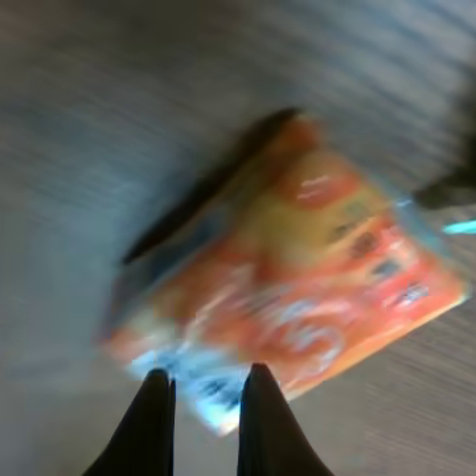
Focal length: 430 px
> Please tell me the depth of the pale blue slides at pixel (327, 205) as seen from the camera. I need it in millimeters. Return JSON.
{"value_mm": null}
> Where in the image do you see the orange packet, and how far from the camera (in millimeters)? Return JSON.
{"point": [302, 279], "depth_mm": 89}
